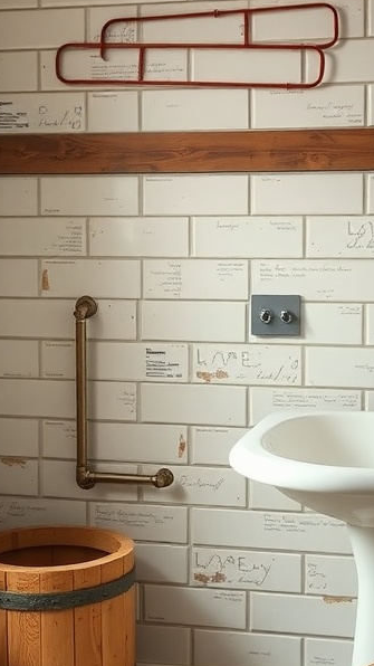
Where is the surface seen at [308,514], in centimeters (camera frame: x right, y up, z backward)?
(34, -51, -307)

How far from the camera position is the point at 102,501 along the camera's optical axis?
3.24m

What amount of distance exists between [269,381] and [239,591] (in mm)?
611

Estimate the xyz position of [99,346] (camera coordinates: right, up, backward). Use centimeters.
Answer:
(-26, -4, -320)

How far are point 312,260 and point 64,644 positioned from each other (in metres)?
1.21

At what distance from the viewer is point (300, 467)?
2.21 m

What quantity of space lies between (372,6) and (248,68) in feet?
1.24

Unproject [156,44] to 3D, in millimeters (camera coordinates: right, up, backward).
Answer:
(-86, 825, -3098)

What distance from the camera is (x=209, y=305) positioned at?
3.12m

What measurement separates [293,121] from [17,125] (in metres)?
0.82

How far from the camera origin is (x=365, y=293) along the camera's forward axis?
3010mm

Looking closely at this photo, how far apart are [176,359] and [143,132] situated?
0.66 metres

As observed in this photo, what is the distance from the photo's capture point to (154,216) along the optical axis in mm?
3142

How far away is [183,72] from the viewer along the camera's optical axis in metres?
3.09

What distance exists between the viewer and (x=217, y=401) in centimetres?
313

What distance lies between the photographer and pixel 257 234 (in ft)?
10.1

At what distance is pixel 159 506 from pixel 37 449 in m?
0.41

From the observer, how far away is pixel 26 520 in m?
3.30
